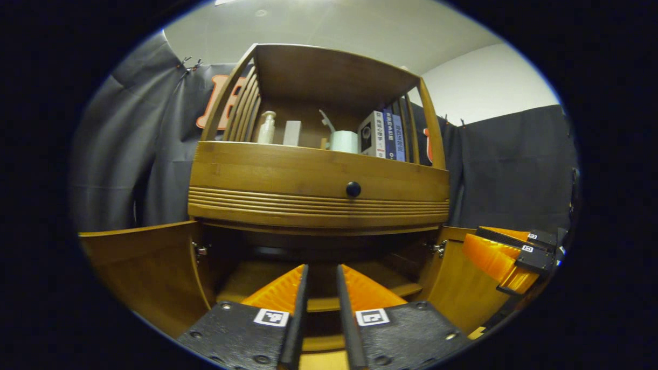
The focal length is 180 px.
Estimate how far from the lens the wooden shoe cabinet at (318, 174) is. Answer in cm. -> 26.6 centimetres
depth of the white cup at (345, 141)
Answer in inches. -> 17.9 inches
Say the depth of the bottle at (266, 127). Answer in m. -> 0.500 metres
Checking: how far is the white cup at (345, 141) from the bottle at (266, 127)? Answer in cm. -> 26.0 centimetres
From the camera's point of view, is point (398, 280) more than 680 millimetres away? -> No
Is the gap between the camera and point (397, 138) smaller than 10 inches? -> No
